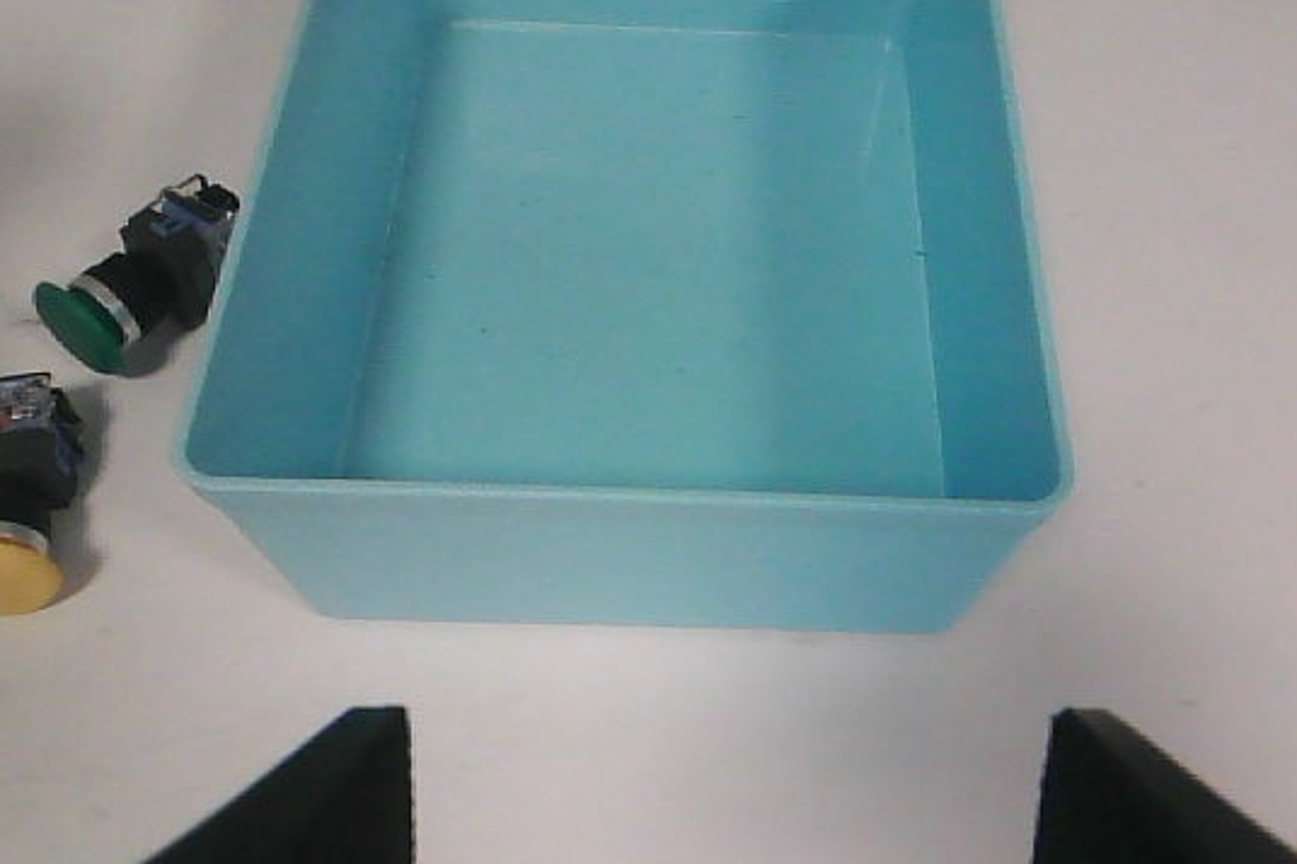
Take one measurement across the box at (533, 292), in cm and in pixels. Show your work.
Physical size ≈ 23.4 cm
Opposite edges: (221, 292), (1039, 292)
Size in the image = 1039 − 221 = 818 px
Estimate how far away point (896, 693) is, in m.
0.396
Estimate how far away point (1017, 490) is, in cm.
34.9
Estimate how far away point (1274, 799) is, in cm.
38.5
